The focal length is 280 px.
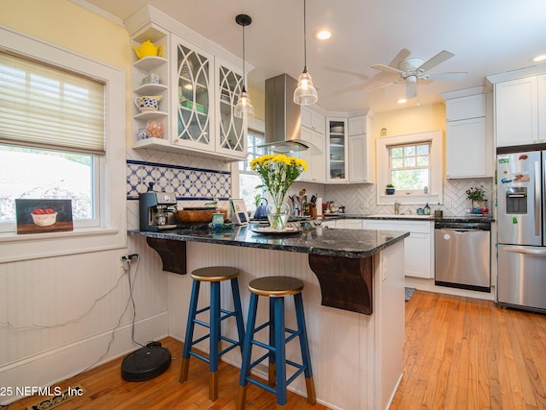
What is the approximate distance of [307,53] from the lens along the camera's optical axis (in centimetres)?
269

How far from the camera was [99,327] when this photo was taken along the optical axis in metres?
2.12

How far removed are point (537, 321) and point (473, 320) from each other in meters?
0.62

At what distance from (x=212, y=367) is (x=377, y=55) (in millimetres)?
2980

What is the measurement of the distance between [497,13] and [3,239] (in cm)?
373

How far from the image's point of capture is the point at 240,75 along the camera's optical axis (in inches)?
111

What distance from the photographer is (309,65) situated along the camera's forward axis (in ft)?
9.57

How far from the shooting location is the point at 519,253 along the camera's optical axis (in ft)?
9.46

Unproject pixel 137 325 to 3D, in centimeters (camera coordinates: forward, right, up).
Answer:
(232, -110, -98)

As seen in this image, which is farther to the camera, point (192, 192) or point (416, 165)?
point (416, 165)

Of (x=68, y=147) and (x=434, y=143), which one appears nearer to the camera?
(x=68, y=147)

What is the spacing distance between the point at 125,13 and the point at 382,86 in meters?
2.80

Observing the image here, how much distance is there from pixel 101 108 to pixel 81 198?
690mm

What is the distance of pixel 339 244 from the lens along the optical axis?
132 centimetres

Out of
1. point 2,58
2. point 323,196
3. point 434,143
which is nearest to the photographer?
point 2,58

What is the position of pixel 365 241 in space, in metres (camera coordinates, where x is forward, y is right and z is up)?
(1.39, 0.47, -0.18)

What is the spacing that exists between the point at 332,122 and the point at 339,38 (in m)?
2.13

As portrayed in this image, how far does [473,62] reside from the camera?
285 cm

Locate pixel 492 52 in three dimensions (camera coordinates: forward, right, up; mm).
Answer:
(2642, 2158, 1497)

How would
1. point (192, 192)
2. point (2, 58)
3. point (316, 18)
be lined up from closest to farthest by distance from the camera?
1. point (2, 58)
2. point (316, 18)
3. point (192, 192)

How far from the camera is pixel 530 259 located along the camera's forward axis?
2826 millimetres

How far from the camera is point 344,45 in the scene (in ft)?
8.31

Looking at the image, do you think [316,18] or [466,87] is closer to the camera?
[316,18]
